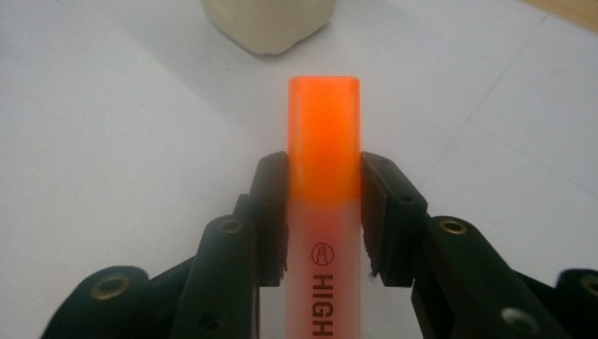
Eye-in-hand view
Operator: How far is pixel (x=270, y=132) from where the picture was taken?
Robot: 18.9 cm
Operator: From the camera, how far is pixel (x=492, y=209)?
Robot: 16.9 cm
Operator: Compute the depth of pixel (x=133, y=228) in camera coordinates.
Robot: 15.8 cm
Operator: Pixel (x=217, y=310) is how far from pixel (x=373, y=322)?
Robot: 11.3 cm
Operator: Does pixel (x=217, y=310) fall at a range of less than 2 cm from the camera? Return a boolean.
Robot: False
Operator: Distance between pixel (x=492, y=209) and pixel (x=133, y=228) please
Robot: 19.4 cm
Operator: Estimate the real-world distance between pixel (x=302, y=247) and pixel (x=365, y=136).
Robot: 10.9 cm
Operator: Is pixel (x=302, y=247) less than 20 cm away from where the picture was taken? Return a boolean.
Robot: True
